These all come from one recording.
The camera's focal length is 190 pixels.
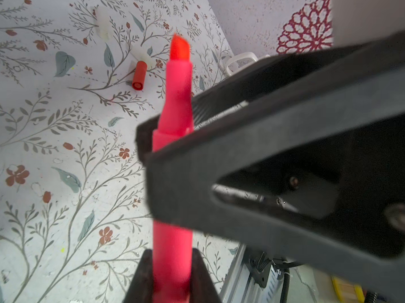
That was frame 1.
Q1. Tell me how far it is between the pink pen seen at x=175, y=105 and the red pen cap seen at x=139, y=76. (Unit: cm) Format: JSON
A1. {"estimate_cm": 22.7}

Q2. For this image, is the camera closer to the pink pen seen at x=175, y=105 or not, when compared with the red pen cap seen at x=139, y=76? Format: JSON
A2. {"estimate": true}

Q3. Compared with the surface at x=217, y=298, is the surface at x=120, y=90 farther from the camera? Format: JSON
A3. {"estimate": true}

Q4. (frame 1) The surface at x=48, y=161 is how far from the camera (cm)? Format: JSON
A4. {"estimate_cm": 16.2}

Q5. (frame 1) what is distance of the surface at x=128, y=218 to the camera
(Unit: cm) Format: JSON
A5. {"estimate_cm": 21.0}

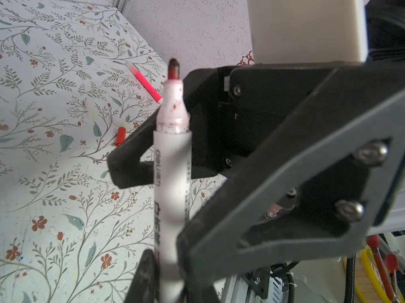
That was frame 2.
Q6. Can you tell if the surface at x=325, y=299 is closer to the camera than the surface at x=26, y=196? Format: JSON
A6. {"estimate": false}

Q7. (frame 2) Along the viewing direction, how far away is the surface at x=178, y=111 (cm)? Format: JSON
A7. {"estimate_cm": 7.3}

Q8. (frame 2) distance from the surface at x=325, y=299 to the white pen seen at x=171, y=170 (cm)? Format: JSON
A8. {"estimate_cm": 65.5}

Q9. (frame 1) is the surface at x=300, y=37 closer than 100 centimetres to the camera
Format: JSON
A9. {"estimate": true}

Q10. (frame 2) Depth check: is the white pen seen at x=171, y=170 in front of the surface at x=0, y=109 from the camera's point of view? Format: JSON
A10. {"estimate": true}

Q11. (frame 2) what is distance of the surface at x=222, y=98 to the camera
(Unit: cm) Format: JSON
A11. {"estimate_cm": 12.7}

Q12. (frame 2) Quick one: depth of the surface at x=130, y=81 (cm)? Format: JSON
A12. {"estimate_cm": 46.7}

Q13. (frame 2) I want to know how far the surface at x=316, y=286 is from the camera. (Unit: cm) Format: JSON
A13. {"estimate_cm": 54.1}

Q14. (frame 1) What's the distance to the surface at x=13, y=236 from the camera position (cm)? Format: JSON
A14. {"estimate_cm": 13.3}

